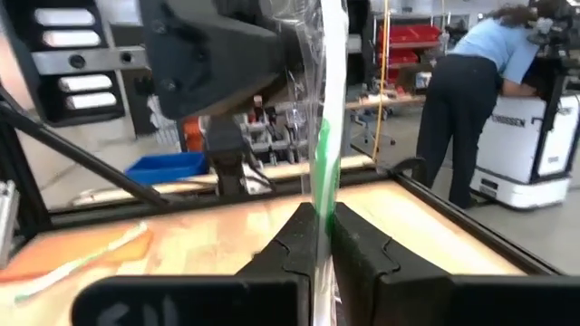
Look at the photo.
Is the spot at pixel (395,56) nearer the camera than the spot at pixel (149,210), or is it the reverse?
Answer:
the spot at pixel (149,210)
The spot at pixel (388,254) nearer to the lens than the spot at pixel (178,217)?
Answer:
yes
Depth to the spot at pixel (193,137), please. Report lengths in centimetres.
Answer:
roughly 257.8 cm
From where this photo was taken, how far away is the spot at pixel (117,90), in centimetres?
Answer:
roughly 14.8 cm
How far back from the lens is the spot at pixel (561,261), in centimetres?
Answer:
roughly 157.8 cm
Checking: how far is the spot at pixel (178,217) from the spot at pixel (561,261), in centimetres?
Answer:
roughly 201.2 cm
